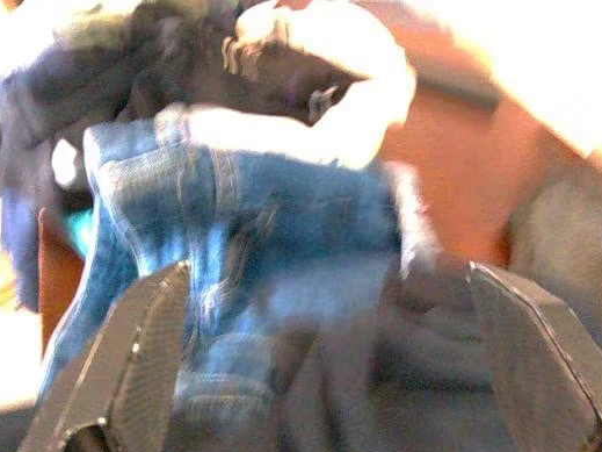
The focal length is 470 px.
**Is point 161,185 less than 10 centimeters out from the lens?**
no

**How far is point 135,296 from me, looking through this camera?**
Depth: 0.088 meters.

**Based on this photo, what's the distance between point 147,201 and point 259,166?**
The distance is about 0.068 meters.

